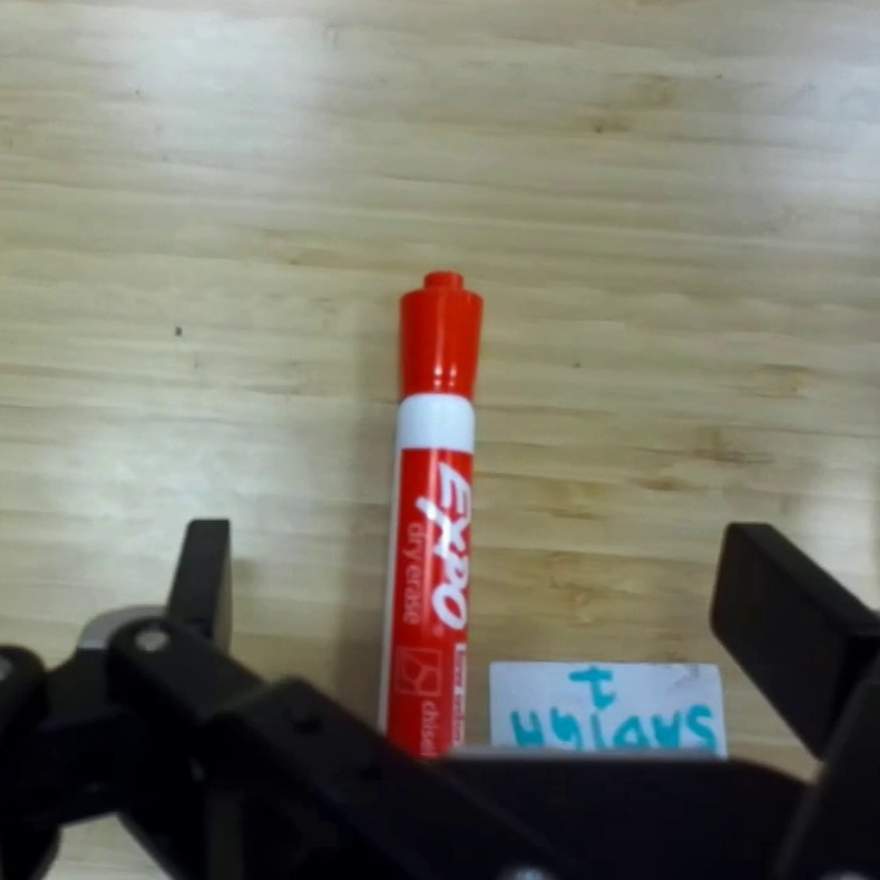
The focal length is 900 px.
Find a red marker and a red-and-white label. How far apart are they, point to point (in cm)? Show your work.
Red marker: at (439, 309), depth: about 18.7 cm
Red-and-white label: at (428, 649), depth: about 17.4 cm
Gap in the image plane: about 6.8 cm
Depth gap = 18.7 - 17.4 = 1.3 cm
Distance = sqrt(gap in the image plane^2 + depth gap^2) = sqrt(6.8^2 + 1.3^2) = 6.9 cm
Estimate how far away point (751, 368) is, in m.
0.20
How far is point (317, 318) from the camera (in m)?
0.20
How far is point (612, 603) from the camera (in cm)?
19.5
